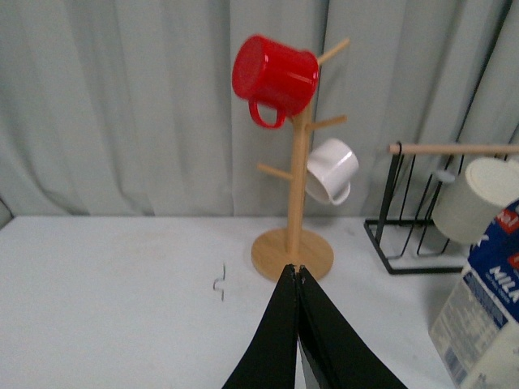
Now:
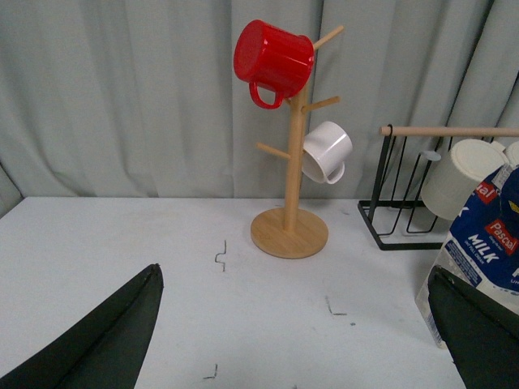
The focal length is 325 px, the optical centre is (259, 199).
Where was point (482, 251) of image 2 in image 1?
[506, 288]
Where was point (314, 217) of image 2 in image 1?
[318, 238]
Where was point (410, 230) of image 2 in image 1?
[421, 252]
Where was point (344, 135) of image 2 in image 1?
[349, 154]
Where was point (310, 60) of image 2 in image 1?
[314, 77]
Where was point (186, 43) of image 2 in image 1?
[182, 57]
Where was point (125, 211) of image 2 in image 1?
[119, 231]
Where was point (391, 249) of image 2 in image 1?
[400, 273]
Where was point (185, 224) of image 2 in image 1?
[182, 245]
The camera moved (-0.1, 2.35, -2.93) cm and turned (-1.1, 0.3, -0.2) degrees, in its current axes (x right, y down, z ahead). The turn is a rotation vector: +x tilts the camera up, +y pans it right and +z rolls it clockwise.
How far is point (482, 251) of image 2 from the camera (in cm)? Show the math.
Same point in image 1: (506, 288)
Lens distortion: small
Corrected for the turn = (506, 288) rotated by (1.1, -0.3, 0.2) degrees = (502, 282)
Disparity in y = 282 - 251 = 31 px
Pixels from centre = 282 - 199 = 83 px
Depth = (focal length * move down - pixels from centre * move ahead) / disparity = (325 * 2.35 - 83 * (-2.93)) / 31 = (763.75 - (-243.19)) / 31 = 1006.94 / 31 = 32.5 cm
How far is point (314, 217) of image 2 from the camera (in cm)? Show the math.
Same point in image 1: (318, 238)
Lens distortion: small
Corrected for the turn = (318, 238) rotated by (1.1, -0.3, 0.2) degrees = (316, 232)
Disparity in y = 232 - 217 = 15 px
Pixels from centre = 232 - 199 = 33 px
Depth = (focal length * move down - pixels from centre * move ahead) / disparity = (325 * 2.35 - 33 * (-2.93)) / 15 = (763.75 - (-96.69)) / 15 = 860.44 / 15 = 57.4 cm
